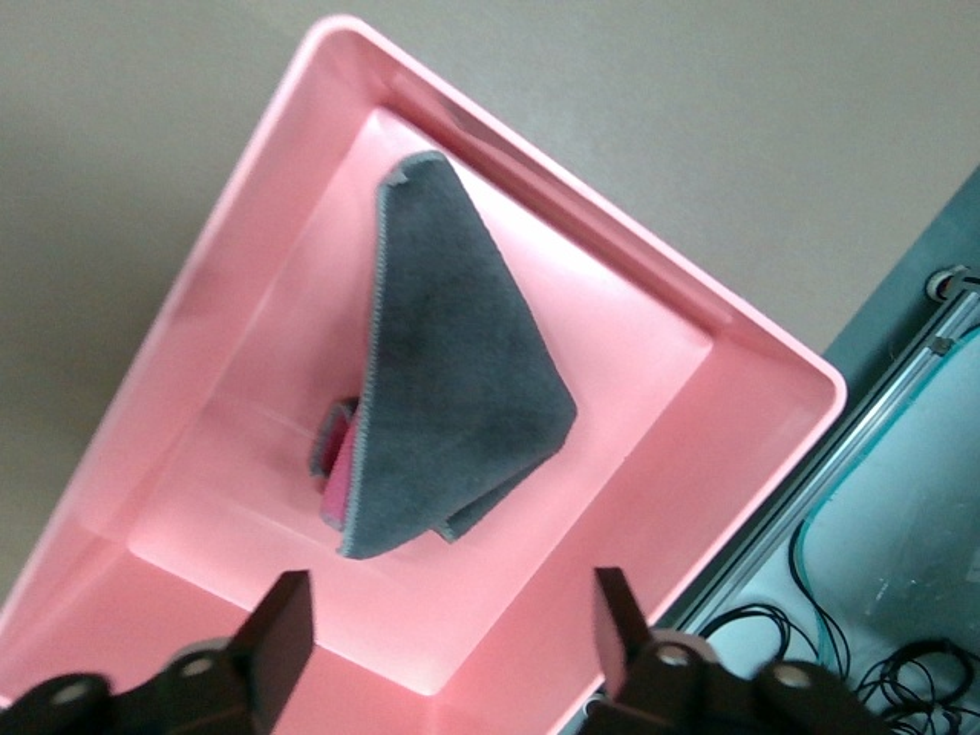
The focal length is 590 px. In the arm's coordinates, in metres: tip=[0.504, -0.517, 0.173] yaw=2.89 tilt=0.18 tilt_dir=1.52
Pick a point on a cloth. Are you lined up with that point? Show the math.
Cloth: pixel (454, 405)
Spot straight below the gripper: (459, 399)
Error right in the image ≈ -0.003 m
Error up in the image ≈ -0.004 m
Image right, in the arm's axes = (cos(yaw), sin(yaw)) = (cos(2.89), sin(2.89)) = (-0.969, 0.249)
Image up, in the arm's axes = (-sin(yaw), cos(yaw)) = (-0.249, -0.969)
Move = error right * image right + error up * image up = -0.003 * (-0.969, 0.249) + (-0.004) * (-0.249, -0.969) = (0.004, 0.003) m
New position = tip + move = (0.504, -0.517) + (0.004, 0.003) = (0.508, -0.514) m
Length of the move = sqrt(0.004^2 + 0.003^2) = 0.005 m
Lined up (within 0.02 m)? 0.005 < 0.02, so yes
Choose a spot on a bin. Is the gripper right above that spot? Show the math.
Bin: pixel (244, 290)
Spot straight below the gripper: (459, 399)
Error right in the image ≈ -0.100 m
Error up in the image ≈ 0.061 m
Image right, in the arm's axes = (cos(yaw), sin(yaw)) = (cos(2.89), sin(2.89)) = (-0.969, 0.249)
Image up, in the arm's axes = (-sin(yaw), cos(yaw)) = (-0.249, -0.969)
Move = error right * image right + error up * image up = -0.100 * (-0.969, 0.249) + 0.061 * (-0.249, -0.969) = (0.082, -0.084) m
New position = tip + move = (0.504, -0.517) + (0.082, -0.084) = (0.586, -0.601) m
Length of the move = sqrt(0.082^2 + (-0.084)^2) = 0.117 m
Lined up (within 0.02 m)? 0.117 >= 0.02, so no
